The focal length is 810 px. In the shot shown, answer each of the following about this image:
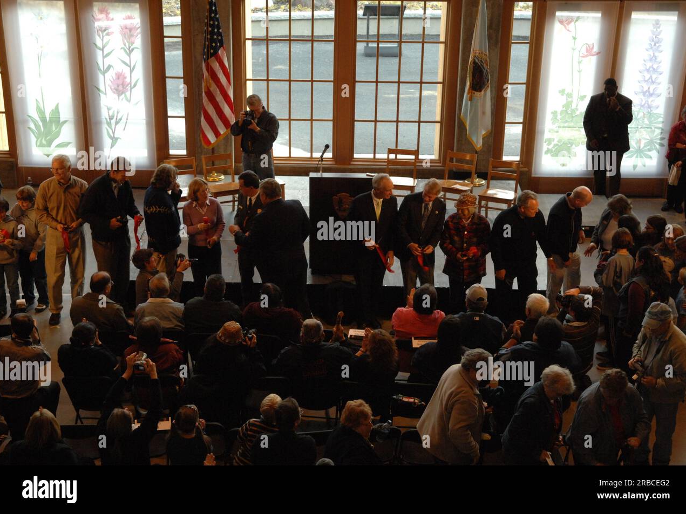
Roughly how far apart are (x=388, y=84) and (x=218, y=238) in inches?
211

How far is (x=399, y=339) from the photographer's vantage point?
5.97 m

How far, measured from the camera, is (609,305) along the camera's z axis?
6.89 m

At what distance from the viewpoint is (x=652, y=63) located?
1090 centimetres

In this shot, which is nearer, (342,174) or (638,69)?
(342,174)

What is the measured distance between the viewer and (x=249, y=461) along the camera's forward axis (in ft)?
15.3

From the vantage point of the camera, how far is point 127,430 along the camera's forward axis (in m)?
4.59

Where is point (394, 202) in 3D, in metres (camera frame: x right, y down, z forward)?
(0.47, -0.49, 7.35)

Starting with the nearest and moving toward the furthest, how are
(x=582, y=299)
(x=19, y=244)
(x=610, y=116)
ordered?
(x=582, y=299) < (x=19, y=244) < (x=610, y=116)

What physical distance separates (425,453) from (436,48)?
7.61 meters

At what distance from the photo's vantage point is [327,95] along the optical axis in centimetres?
1138

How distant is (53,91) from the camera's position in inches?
434

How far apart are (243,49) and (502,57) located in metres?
3.49

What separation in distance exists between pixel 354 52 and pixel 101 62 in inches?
133

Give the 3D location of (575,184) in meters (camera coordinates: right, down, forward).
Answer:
(3.26, -1.02, 11.39)

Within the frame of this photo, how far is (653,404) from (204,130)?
6.80 meters

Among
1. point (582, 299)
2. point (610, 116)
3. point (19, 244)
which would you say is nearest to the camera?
point (582, 299)

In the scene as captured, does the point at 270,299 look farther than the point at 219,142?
No

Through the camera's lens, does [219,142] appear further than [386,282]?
Yes

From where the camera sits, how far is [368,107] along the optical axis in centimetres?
1544

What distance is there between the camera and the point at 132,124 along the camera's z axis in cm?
1112

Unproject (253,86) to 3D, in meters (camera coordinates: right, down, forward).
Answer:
(-1.27, -2.43, 11.57)

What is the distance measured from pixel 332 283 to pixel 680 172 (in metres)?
5.31
